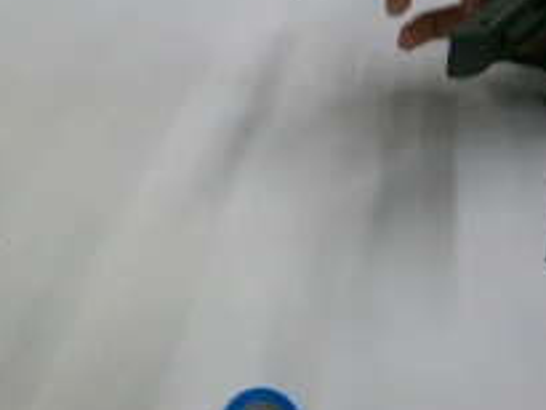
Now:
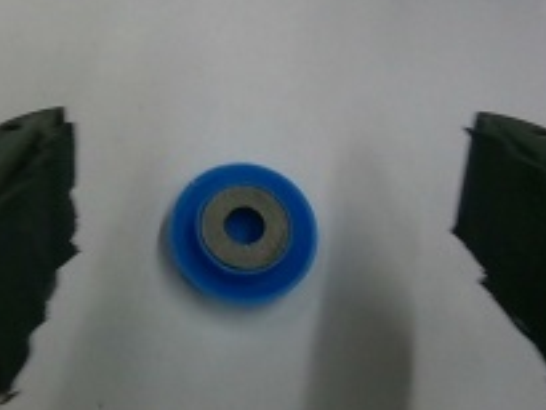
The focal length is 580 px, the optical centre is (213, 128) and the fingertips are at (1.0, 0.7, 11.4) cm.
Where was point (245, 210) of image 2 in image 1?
out of view
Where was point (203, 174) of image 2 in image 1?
[240, 393]
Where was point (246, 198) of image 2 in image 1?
[263, 408]
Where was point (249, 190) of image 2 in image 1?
[265, 403]
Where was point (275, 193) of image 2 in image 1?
[279, 406]
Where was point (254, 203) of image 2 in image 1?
out of view
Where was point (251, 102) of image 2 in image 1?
[271, 349]
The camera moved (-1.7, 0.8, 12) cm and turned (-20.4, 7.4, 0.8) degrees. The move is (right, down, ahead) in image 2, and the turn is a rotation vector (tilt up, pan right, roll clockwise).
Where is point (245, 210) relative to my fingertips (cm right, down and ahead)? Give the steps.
In image 1: out of view, so can't triangulate
Depth ≈ 11.9 cm
Right of the camera = (x - centre x) * depth / focal length = (245 - 213) * 11.9 / 580 = 0.7 cm
Down from the camera = (y - centre y) * depth / focal length = (210 - 128) * 11.9 / 580 = 1.7 cm
From the fingertips = (right, down, depth) - fingertips = (0.7, 1.7, 11.9) - (1.0, 0.7, 11.4) = (-0.3, 1.0, 0.5) cm
Between the fingers? maybe
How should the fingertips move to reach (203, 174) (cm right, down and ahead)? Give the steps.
In image 1: (240, 393)
Lens distortion: small
With the camera's turn undone = (240, 393) rotated by (20.4, -7.4, -0.8) degrees = (167, 170)
Parallax in x = 167 - 203 = -36 px
Pixels from centre = 167 - 213 = -46 px
Depth = (focal length * move right - pixels from centre * move ahead) / parallax = (580 * (-1.7) - (-46) * 12) / (-36) = (-986 - (-552)) / (-36) = -434 / (-36) = 12.1 cm
Right of the camera = (x - centre x) * depth / focal length = (203 - 213) * 12.1 / 580 = -0.2 cm
Down from the camera = (y - centre y) * depth / focal length = (174 - 128) * 12.1 / 580 = 1.0 cm
From the fingertips = (right, down, depth) - fingertips = (-0.2, 1.0, 12.1) - (1.0, 0.7, 11.4) = (-1.2, 0.3, 0.7) cm
Between the fingers? maybe
